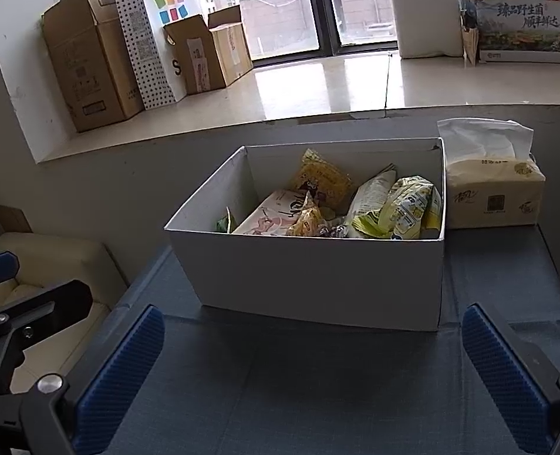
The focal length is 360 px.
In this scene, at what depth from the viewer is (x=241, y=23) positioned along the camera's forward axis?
0.966m

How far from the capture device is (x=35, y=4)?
72.7 cm

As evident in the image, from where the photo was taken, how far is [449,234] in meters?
0.439

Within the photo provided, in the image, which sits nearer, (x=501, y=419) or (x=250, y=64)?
(x=501, y=419)

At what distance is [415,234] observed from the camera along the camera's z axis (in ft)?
1.042

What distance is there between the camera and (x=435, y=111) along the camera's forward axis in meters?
0.482

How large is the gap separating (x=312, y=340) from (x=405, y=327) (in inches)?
3.82

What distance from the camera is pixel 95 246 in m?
0.905

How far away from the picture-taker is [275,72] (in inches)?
35.85

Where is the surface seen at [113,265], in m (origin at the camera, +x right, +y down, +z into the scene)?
(-0.476, 0.114, 0.954)

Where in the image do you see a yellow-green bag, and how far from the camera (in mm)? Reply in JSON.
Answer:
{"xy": [407, 207], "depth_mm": 315}

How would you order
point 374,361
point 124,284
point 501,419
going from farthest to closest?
point 124,284
point 374,361
point 501,419

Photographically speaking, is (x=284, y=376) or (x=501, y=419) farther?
(x=284, y=376)

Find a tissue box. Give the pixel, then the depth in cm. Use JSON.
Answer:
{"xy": [495, 192], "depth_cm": 39.0}

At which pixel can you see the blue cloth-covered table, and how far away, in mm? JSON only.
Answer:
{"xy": [316, 430], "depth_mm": 282}

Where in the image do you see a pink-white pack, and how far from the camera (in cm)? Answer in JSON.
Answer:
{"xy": [272, 212], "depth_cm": 46.4}

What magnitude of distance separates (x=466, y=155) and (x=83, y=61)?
94.4cm

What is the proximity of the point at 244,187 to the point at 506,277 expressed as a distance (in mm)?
380

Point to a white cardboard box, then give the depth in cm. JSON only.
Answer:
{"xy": [316, 277], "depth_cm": 33.6}

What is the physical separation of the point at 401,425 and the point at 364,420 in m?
0.032

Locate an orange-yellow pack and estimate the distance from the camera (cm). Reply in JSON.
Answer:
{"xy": [321, 175], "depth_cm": 48.2}

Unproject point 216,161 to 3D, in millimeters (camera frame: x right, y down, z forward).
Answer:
(-117, -120, 653)

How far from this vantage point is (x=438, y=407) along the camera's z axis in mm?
266
